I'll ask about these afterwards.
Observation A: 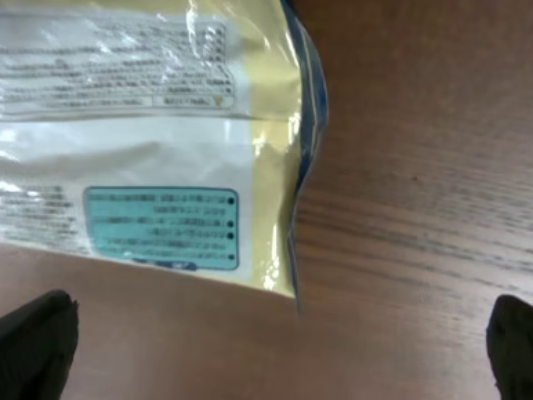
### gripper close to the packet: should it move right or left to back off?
right

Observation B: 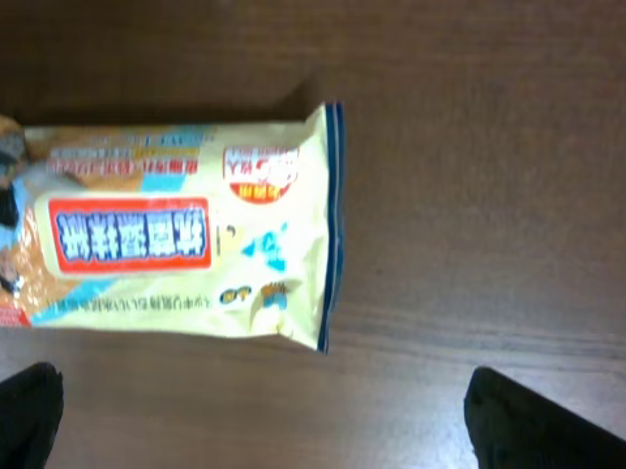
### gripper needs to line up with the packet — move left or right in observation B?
left

